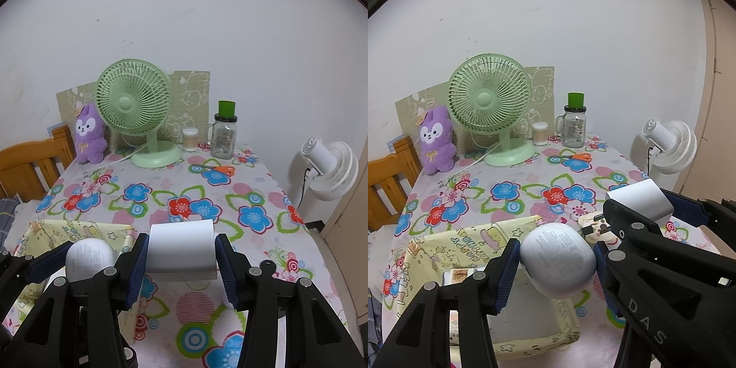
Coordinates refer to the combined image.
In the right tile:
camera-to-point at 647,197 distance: 4.7 inches
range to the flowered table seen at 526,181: 17.1 inches
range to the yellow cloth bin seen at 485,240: 8.1 inches
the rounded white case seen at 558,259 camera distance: 3.8 inches
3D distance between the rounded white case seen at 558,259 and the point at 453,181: 18.2 inches
